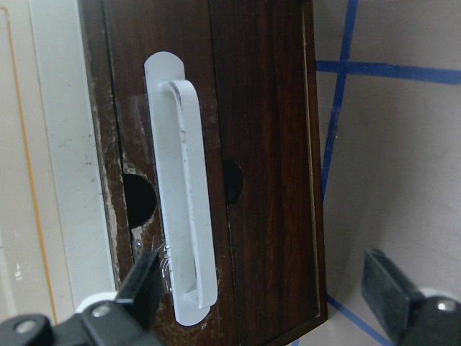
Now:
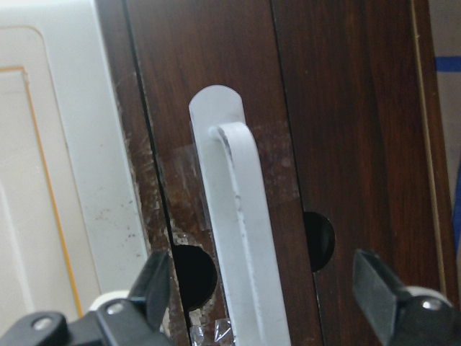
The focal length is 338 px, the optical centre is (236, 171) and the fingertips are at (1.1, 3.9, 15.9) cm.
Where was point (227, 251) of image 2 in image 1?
[166, 180]
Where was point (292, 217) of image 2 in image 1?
[215, 162]
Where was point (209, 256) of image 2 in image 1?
[151, 184]
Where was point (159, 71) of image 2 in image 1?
[122, 33]
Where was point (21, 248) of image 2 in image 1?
out of view
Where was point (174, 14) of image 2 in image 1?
out of view
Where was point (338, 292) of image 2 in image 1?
[243, 222]
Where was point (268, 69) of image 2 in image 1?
[203, 47]
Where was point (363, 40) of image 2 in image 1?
[270, 40]
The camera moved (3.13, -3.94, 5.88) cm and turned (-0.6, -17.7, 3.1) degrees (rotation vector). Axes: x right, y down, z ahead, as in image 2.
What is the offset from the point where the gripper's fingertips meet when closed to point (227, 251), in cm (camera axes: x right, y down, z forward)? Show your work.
In image 1: (166, 180)
Lens distortion: small
Corrected for the turn = (166, 180) rotated by (0.6, 17.7, -3.1) degrees = (272, 177)
Shift in y = 177 − 251 = -74 px
Pixels from centre = 177 − 171 = 6 px
Depth = (focal length × move down − pixels from centre × move ahead) ÷ shift = (338 × (-3.94) − 6 × 5.88) ÷ (-74) = (-1331.72 − 35.28) ÷ (-74) = -1367 ÷ (-74) = 18.5 cm
Right of the camera = (x − centre x) × depth ÷ focal length = (227 − 236) × 18.5 ÷ 338 = -0.5 cm
Down from the camera = (y − centre y) × depth ÷ focal length = (251 − 171) × 18.5 ÷ 338 = 4.4 cm
From the fingertips = (right, down, depth) − fingertips = (-0.5, 4.4, 18.5) − (1.1, 3.9, 15.9) = (-1.6, 0.5, 2.6) cm
Would the fingertips close on that exact spot? no
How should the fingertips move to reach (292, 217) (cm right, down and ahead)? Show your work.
In image 1: (215, 162)
Lens distortion: small
Corrected for the turn = (215, 162) rotated by (0.6, 17.7, -3.1) degrees = (321, 156)
Shift in y = 156 − 217 = -61 px
Pixels from centre = 156 − 171 = -15 px
Depth = (focal length × move down − pixels from centre × move ahead) ÷ shift = (338 × (-3.94) − (-15) × 5.88) ÷ (-61) = (-1331.72 − (-88.2)) ÷ (-61) = -1243.52 ÷ (-61) = 20.4 cm
Right of the camera = (x − centre x) × depth ÷ focal length = (292 − 236) × 20.4 ÷ 338 = 3.4 cm
Down from the camera = (y − centre y) × depth ÷ focal length = (217 − 171) × 20.4 ÷ 338 = 2.8 cm
From the fingertips = (right, down, depth) − fingertips = (3.4, 2.8, 20.4) − (1.1, 3.9, 15.9) = (2.3, -1.1, 4.5) cm
Would the fingertips close on that exact spot? no
